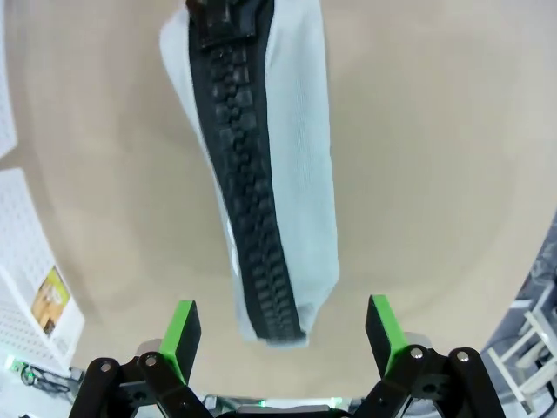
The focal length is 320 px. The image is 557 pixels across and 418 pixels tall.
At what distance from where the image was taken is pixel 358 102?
0.19 meters

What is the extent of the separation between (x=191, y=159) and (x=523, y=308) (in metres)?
2.13

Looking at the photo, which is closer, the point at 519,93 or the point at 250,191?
the point at 250,191

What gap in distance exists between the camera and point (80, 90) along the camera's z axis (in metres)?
0.18

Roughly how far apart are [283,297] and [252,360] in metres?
0.22

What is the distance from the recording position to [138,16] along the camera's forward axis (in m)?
0.16

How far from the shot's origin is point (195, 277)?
0.26 m

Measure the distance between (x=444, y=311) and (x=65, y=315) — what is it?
392 mm

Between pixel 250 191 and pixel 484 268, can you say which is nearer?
pixel 250 191

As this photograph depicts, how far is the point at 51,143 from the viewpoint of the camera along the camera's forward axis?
0.20m

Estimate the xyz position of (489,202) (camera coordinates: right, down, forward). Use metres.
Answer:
(0.170, -0.010, 0.221)

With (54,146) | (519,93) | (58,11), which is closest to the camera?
(58,11)

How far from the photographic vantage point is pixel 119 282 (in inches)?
10.67

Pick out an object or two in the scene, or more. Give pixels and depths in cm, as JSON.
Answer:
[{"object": "pouch", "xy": [260, 174], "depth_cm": 11.7}]

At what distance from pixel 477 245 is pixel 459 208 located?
0.05 metres

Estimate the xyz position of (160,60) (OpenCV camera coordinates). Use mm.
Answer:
(-77, -98, 174)

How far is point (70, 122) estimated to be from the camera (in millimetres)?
193

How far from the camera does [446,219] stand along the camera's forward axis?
0.23 m
